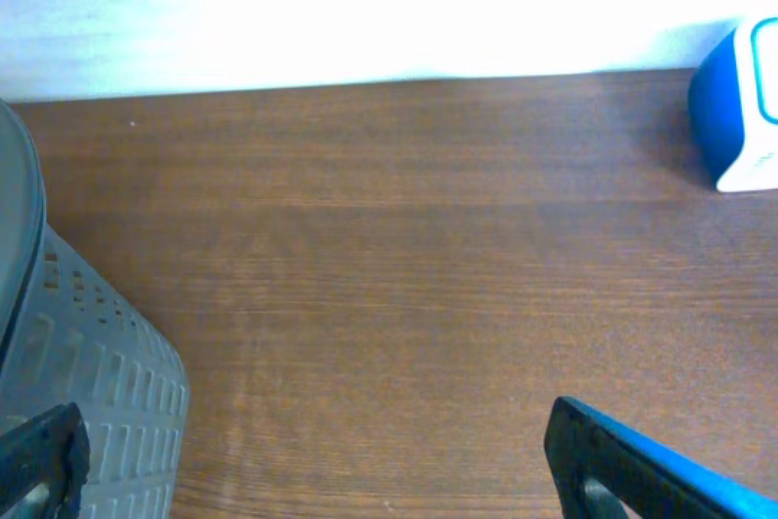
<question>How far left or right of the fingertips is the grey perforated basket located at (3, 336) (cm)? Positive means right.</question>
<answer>-9.5</answer>
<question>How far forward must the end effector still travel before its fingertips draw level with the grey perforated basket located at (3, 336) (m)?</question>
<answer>0.045</answer>
